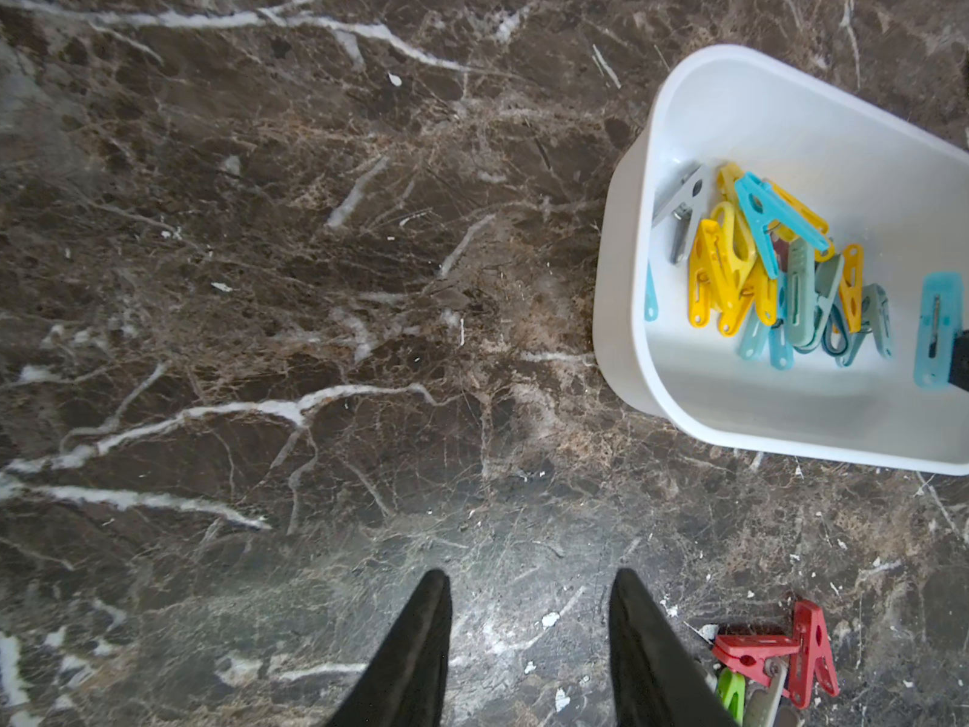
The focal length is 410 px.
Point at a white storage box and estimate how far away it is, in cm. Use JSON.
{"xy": [903, 195], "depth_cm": 24.7}
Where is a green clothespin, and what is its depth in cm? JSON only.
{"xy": [730, 687], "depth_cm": 23.1}
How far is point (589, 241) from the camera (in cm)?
22.5
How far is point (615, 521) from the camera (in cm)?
22.3
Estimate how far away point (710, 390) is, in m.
0.241
